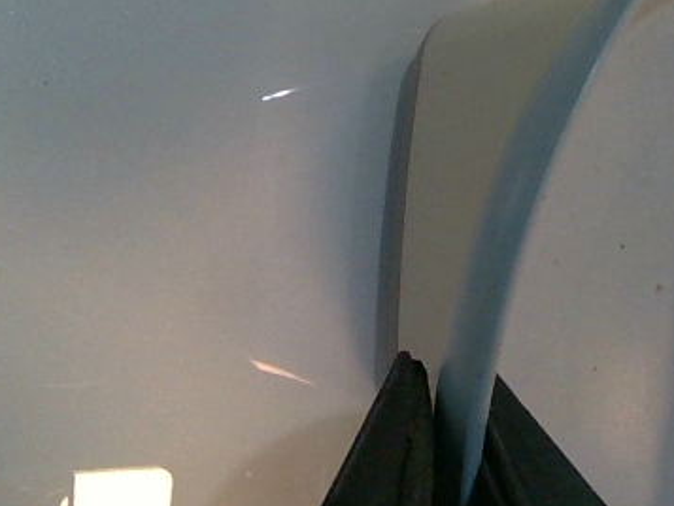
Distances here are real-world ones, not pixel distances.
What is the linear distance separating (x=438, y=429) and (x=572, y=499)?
0.017 metres

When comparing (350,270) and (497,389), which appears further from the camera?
(350,270)

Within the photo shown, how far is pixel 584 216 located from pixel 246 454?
31.0 cm

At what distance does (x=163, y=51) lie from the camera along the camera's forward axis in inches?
14.69

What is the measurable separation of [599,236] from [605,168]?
1.1cm

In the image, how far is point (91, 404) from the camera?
1.167 feet

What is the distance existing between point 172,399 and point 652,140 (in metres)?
0.298

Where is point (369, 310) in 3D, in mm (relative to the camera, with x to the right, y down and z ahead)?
(19, 33, 434)

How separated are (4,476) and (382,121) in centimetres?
26.4

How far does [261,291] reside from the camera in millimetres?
400

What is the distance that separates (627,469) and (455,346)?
0.204 ft

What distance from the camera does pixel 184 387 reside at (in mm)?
379

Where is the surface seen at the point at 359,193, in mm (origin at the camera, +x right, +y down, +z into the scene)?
(13, -34, 430)

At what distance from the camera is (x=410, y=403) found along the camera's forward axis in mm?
87

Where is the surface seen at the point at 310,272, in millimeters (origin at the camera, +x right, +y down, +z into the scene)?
(-14, 10, 415)

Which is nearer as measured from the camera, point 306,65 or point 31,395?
point 31,395

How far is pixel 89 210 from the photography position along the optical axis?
0.355 metres

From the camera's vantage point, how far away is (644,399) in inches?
5.12

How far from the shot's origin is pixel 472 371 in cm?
8.5

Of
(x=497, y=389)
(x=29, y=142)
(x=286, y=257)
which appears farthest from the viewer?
(x=286, y=257)

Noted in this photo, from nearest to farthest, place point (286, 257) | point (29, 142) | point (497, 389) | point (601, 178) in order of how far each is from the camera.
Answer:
point (497, 389)
point (601, 178)
point (29, 142)
point (286, 257)

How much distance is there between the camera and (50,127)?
0.345 m

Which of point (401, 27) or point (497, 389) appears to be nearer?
point (497, 389)
